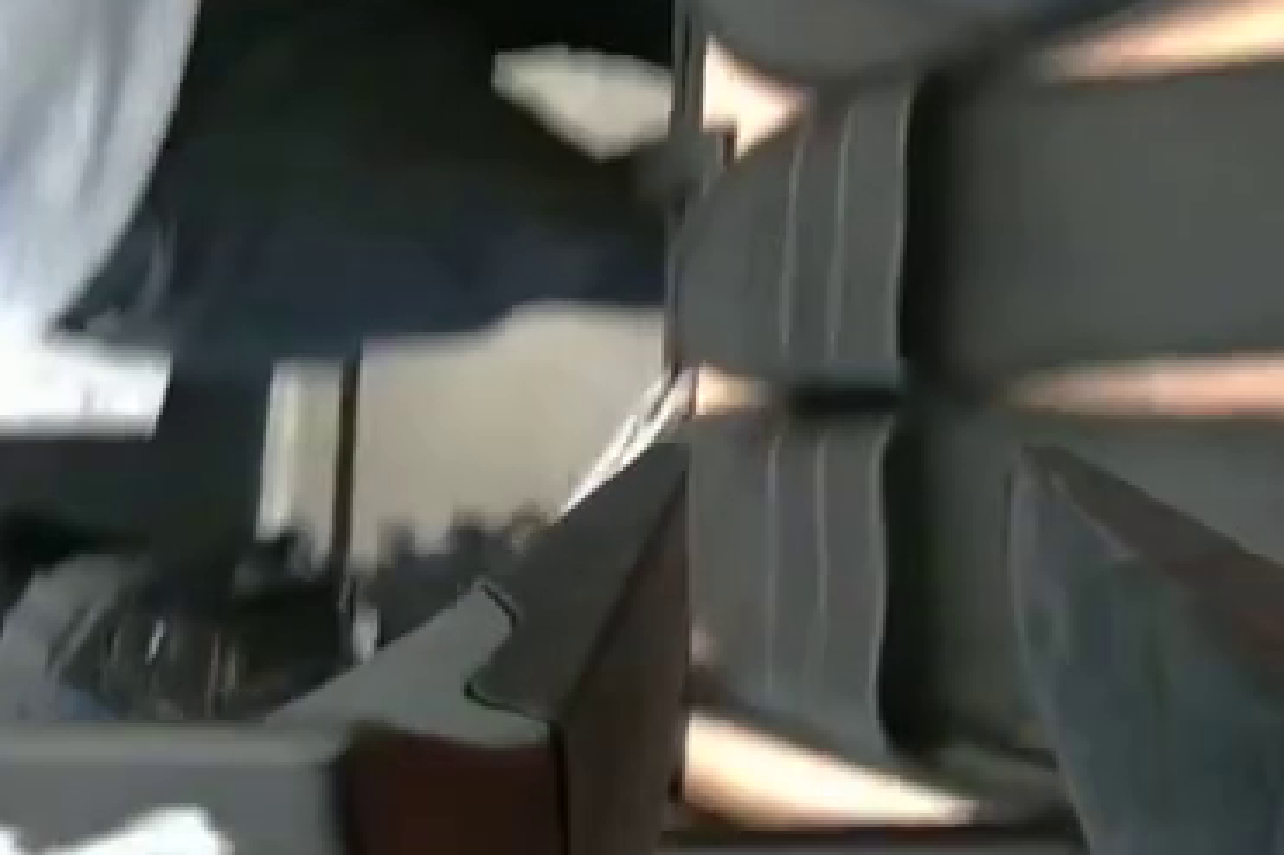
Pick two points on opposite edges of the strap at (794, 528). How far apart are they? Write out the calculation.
True size ~ 10.0 cm
Opposite edges: (794, 420), (794, 721)
Size in pixels = 721 - 420 = 301 px
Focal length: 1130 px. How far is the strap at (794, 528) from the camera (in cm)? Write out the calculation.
Depth = focal length * true size / size in pixels = 1130 * 10.0 / 301 = 37.5 cm
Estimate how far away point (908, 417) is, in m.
0.368
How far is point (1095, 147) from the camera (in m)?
0.343
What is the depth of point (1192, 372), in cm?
32.1
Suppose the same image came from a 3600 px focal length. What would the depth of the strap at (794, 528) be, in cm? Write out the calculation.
Depth = focal length * true size / size in pixels = 3600 * 10.0 / 301 = 119.6 cm
